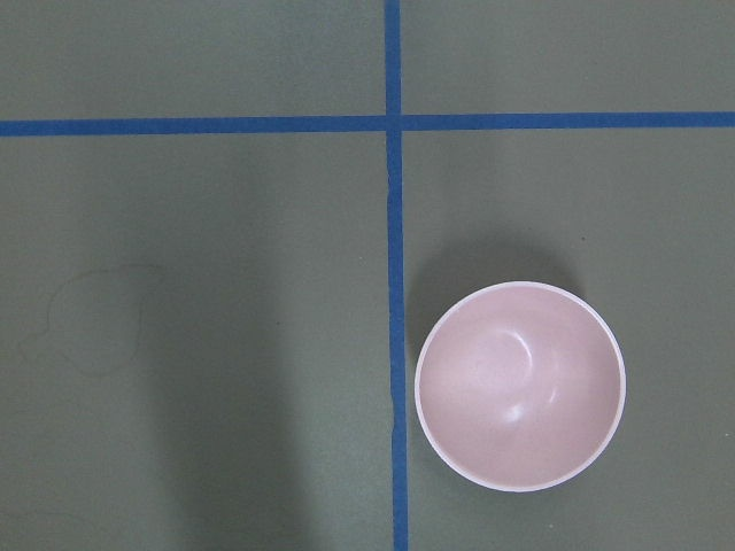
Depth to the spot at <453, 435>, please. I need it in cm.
33.1 cm.

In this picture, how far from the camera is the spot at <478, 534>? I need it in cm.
36.4 cm.

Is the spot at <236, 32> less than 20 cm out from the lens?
No.

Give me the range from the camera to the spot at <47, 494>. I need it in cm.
35.5 cm.

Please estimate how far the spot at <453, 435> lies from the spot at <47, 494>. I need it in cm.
27.4 cm.

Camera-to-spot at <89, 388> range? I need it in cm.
35.2 cm.

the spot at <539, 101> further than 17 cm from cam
Yes.

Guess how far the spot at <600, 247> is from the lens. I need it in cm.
35.5 cm.

